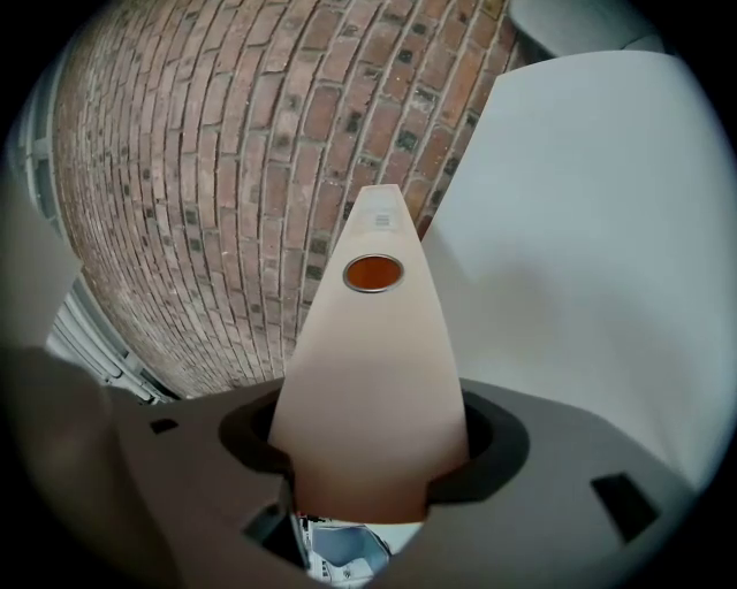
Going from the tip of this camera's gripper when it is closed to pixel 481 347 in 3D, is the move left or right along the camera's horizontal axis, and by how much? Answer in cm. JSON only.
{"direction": "right", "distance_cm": 14.8}

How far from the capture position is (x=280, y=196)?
32.2cm

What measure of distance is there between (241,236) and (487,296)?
516 millimetres

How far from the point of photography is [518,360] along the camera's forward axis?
0.136 meters

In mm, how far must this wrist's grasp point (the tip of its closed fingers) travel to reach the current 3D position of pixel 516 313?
175

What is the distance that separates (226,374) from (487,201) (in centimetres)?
135.9

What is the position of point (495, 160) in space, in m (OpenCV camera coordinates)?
(0.199, -0.206, 0.195)

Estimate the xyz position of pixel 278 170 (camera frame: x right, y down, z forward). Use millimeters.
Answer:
(-184, -249, 289)

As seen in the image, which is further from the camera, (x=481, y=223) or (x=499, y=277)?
(x=481, y=223)

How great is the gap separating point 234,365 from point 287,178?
3.067ft

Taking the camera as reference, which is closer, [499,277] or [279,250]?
[499,277]

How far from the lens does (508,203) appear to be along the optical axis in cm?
17.8

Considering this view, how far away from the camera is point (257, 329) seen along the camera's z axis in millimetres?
575

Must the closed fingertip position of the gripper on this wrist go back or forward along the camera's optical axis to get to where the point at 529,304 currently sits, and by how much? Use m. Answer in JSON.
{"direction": "forward", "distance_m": 0.033}

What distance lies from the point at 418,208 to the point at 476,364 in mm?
330

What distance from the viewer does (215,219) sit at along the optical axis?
32.5 centimetres

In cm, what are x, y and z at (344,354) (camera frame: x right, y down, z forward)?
(-1.1, 3.0, 8.0)

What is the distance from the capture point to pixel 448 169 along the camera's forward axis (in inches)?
12.12

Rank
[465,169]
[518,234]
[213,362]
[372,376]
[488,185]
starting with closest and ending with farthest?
[372,376]
[518,234]
[488,185]
[465,169]
[213,362]

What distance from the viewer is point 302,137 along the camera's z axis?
0.838ft

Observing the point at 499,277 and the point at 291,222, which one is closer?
the point at 499,277

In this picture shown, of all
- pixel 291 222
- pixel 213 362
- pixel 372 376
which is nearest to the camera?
pixel 372 376

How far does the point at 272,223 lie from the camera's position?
0.357 metres

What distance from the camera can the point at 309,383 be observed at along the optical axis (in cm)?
7.1

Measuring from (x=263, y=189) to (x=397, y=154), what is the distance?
0.289 meters

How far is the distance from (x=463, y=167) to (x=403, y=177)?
12.4 centimetres

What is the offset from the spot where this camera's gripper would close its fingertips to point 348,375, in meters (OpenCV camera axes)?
(-0.002, -0.016, -0.035)
